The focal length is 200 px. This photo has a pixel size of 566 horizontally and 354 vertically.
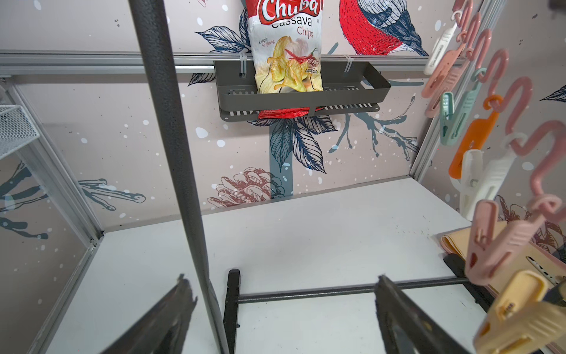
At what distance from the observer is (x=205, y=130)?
57.1cm

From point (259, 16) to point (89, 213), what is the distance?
26.16 inches

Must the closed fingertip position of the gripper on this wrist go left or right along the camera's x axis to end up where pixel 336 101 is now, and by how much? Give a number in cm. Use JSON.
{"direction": "right", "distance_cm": 12.2}

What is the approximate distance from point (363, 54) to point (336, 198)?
1.447 feet

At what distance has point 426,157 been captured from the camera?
2.735 feet

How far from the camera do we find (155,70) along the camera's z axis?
4.28 inches

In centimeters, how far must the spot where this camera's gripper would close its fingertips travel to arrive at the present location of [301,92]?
37.5

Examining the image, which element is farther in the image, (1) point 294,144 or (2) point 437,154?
(2) point 437,154

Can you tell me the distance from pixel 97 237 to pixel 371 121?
961 millimetres

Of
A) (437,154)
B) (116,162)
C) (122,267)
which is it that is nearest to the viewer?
(122,267)

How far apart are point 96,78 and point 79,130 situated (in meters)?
0.13

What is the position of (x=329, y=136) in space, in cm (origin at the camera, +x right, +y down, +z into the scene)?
(17.0, -12.4, 71.3)

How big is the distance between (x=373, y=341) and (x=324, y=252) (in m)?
0.20

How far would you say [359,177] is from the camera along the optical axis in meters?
0.84

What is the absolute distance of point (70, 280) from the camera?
0.51 meters

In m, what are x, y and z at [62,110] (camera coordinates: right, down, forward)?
(-0.493, -0.131, 0.444)

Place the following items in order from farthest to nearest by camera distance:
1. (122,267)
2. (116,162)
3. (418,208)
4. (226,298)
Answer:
(418,208) → (116,162) → (122,267) → (226,298)

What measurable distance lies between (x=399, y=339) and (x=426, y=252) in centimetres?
61.0

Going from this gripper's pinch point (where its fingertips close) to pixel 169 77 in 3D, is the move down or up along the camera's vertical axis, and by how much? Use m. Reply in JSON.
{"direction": "up", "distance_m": 0.102}

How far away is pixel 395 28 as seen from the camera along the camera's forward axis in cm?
57.6

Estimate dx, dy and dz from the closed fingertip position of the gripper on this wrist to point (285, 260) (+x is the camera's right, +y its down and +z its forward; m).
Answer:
(0.010, 0.164, 0.424)

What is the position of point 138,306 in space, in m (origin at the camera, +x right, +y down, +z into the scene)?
(-0.307, 0.266, 0.424)

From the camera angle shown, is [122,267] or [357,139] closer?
[122,267]

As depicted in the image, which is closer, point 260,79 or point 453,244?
point 260,79

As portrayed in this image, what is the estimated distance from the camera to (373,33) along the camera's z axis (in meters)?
0.57

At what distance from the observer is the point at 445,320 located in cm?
42.2

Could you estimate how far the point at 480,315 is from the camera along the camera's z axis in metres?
0.43
